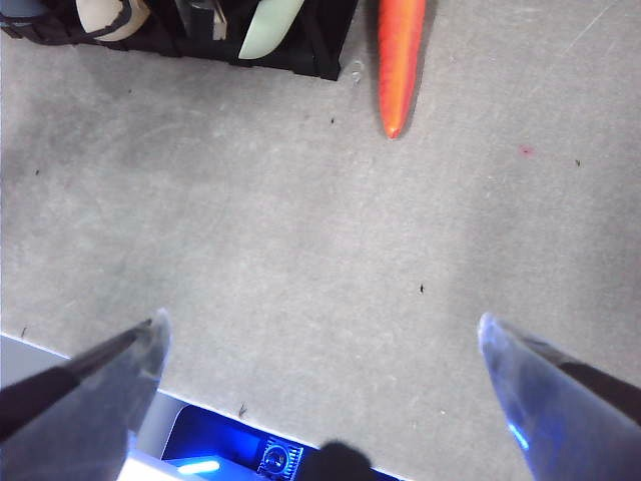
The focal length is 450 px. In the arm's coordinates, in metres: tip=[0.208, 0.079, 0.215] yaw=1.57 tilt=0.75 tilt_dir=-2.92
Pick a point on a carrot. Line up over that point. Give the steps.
Carrot: pixel (398, 61)
Spot straight below the gripper: (381, 375)
Gap right in the image ≈ 0.024 m
Gap up in the image ≈ 0.241 m
Image right, in the arm's axes = (cos(yaw), sin(yaw)) = (cos(1.57), sin(1.57)) = (0.001, 1.000)
Image up, in the arm's axes = (-sin(yaw), cos(yaw)) = (-1.000, 0.001)
Move = gap right · image right + gap up · image up = 0.024 · (0.001, 1.000) + 0.241 · (-1.000, 0.001) = (-0.241, 0.024) m
New position = tip + move = (0.208, 0.079) + (-0.241, 0.024) = (-0.033, 0.103) m
Length of the move = √((-0.241)² + 0.024²) = 0.242 m
Lined up before the move (within 0.02 m)? 0.242 ≥ 0.02, so no
